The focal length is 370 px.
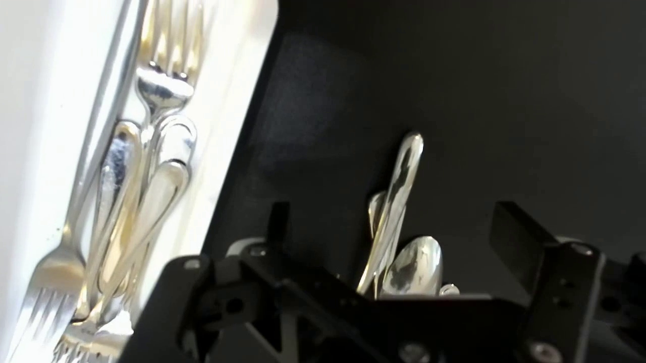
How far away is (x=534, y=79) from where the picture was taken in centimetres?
20.7

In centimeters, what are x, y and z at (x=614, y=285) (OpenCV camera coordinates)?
(8.7, 3.1, 11.1)

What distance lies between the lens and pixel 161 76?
176mm

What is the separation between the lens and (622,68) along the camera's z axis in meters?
0.212

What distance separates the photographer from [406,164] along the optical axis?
213mm

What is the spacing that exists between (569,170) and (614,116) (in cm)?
4.0

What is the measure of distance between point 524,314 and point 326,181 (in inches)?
5.60

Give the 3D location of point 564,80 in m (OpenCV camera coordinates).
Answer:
(0.136, -0.057, 0.210)

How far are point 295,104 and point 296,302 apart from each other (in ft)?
0.419

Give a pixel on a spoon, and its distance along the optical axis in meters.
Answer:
[415,266], 0.234 meters

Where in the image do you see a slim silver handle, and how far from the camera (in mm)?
[398,201], 223 mm

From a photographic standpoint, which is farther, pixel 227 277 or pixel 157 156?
pixel 157 156

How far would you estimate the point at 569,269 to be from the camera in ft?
0.324

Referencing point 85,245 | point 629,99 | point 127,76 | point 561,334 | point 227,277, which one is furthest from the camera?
point 629,99

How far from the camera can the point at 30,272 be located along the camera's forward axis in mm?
199

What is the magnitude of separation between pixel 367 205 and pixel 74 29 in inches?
6.66

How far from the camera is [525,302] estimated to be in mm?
265

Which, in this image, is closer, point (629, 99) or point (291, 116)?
point (291, 116)

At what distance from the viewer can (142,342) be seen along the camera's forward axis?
8.0cm
